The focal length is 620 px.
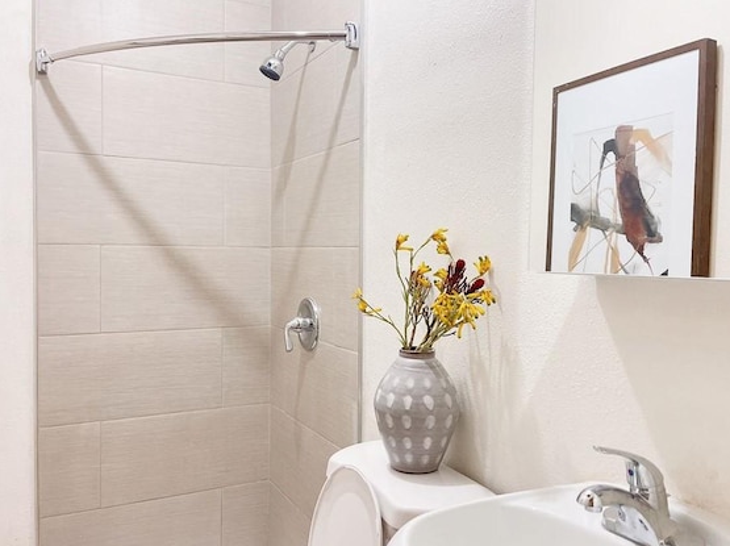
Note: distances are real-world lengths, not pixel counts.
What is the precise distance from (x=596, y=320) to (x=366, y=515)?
0.55m

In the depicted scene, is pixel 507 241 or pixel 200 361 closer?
pixel 507 241

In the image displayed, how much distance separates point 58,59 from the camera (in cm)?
172

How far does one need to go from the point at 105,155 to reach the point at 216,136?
34cm

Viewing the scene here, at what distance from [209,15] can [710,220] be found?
1.75 meters

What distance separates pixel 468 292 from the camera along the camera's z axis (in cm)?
108

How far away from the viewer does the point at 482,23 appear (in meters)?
1.11

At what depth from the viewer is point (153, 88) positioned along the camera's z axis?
6.26ft

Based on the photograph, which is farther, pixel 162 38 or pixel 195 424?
pixel 195 424

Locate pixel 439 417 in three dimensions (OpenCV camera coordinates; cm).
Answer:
(13, 25, 108)

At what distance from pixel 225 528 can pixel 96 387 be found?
64 cm

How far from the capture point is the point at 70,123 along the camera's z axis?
1803 millimetres

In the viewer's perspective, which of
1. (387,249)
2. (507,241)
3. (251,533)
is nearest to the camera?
(507,241)

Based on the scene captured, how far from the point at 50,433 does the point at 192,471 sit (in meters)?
0.44

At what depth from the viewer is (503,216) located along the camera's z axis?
1.06 m

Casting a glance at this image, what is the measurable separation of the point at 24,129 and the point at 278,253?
0.80m

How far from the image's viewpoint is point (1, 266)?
1.74 meters

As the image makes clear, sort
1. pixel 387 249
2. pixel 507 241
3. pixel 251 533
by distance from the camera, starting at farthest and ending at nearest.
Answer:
pixel 251 533, pixel 387 249, pixel 507 241

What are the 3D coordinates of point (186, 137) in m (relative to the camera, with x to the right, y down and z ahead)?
(-0.56, -0.43, 1.96)

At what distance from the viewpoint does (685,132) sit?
72cm

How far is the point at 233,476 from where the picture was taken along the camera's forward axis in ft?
6.75

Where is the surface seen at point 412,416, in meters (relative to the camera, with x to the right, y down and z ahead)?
(0.08, 0.25, 1.07)
